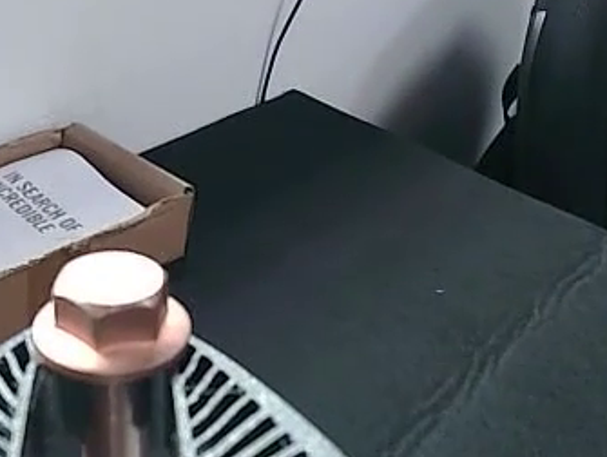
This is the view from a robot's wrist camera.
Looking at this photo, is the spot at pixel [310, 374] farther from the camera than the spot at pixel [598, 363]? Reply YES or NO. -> NO.
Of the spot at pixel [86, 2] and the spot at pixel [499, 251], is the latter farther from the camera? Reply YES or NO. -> YES.
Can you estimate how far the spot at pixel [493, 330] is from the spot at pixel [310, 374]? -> In the real scene, the spot at pixel [310, 374] and the spot at pixel [493, 330] are separated by 14.9 cm, point to point.
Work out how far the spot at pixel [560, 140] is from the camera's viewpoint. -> From the lens, the spot at pixel [560, 140] is about 97.8 cm away.
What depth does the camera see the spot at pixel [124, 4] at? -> The distance from the camera to the spot at pixel [124, 4] comes out to 58.7 cm.
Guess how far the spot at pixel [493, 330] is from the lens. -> The range from the camera to the spot at pixel [493, 330] is 57.6 cm.
